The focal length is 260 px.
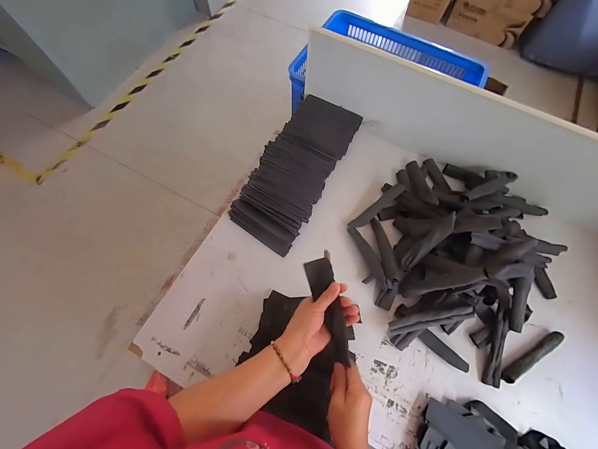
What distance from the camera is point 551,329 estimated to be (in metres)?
0.654

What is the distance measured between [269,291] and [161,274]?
1.101m

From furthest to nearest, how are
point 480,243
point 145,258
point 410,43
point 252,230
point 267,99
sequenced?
point 267,99, point 145,258, point 410,43, point 252,230, point 480,243

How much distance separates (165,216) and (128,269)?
695 mm

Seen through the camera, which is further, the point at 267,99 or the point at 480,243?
the point at 267,99

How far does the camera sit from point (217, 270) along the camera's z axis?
2.211ft

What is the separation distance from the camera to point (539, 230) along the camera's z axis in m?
0.783

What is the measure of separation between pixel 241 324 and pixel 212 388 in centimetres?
26.2

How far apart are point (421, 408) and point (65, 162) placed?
2.261 meters

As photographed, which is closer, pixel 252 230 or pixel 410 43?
pixel 252 230

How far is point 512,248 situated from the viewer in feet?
1.949

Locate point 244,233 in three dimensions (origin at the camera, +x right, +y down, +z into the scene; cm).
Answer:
(-15.3, 2.4, 72.3)

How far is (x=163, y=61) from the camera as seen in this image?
2.021m

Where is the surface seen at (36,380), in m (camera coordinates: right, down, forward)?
(-1.355, 0.804, 1.342)

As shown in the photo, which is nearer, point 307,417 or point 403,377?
point 307,417

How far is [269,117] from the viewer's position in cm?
253.5

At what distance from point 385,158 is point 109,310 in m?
1.553

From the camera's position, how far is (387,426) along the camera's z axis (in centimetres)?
57.5

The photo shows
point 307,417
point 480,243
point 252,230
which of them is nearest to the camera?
point 307,417

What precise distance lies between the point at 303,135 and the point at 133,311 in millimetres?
1324

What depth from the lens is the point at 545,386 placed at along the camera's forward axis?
0.614 metres

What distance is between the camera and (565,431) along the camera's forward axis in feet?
1.917

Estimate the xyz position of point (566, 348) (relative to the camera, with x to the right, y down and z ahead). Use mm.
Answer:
(649, 299, 629)
